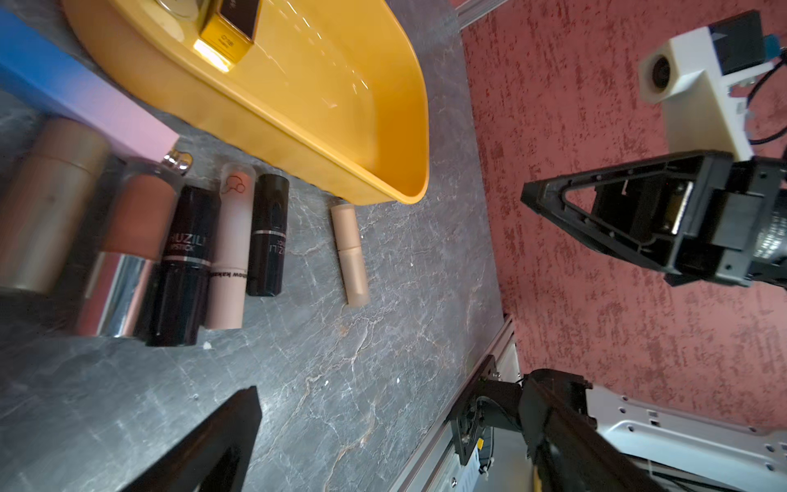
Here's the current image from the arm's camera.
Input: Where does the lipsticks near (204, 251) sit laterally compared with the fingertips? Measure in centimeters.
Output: Centering the tool tip on the lipsticks near (204, 251) calls for a sideways translation of 9.8 centimeters left.
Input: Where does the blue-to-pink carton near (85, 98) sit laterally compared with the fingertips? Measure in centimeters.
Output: Centering the tool tip on the blue-to-pink carton near (85, 98) calls for a sideways translation of 12.7 centimeters left.
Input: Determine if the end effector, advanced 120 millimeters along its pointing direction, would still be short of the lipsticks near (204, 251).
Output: no
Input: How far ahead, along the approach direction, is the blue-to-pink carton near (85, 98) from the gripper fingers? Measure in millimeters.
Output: The fingertips would draw level with the blue-to-pink carton near (85, 98) after a forward move of 66 millimeters.
